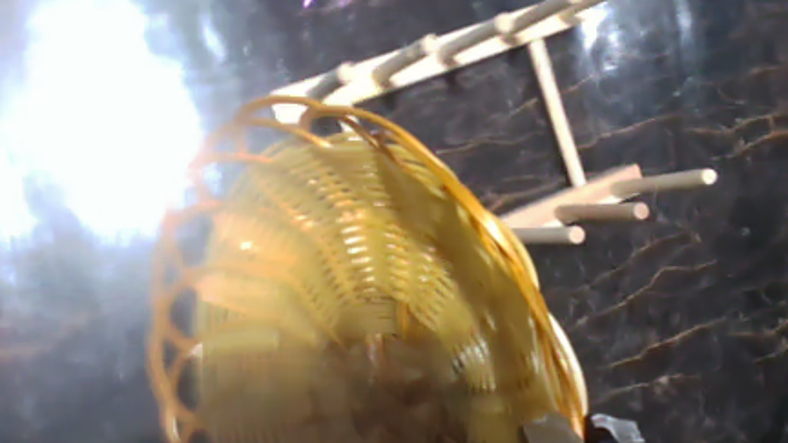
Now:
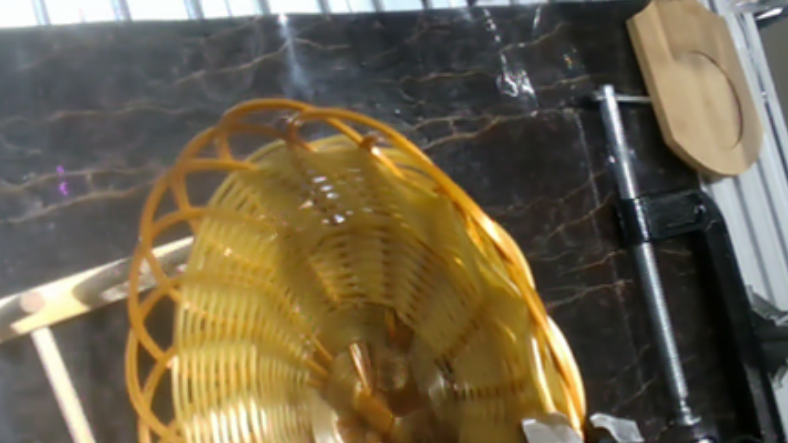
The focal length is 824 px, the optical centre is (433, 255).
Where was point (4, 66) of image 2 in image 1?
out of view
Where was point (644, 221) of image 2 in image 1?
out of view
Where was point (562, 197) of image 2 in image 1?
out of view
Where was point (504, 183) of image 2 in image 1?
out of view
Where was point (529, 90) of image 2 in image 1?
out of view
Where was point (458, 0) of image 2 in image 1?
out of view
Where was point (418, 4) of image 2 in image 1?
out of view
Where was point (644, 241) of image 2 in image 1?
out of view
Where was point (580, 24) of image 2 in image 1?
out of view
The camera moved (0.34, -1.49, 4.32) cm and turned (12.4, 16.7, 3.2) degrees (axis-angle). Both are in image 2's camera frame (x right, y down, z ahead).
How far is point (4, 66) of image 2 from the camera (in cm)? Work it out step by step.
In image 1: out of view, so can't triangulate
Depth by eye ≈ 43.5 cm
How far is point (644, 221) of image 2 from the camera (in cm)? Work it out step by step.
In image 1: out of view, so can't triangulate
Depth by eye ≈ 67.9 cm
